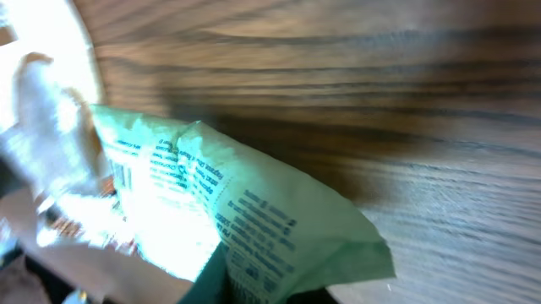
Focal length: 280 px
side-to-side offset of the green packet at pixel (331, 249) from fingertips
16mm right or so.
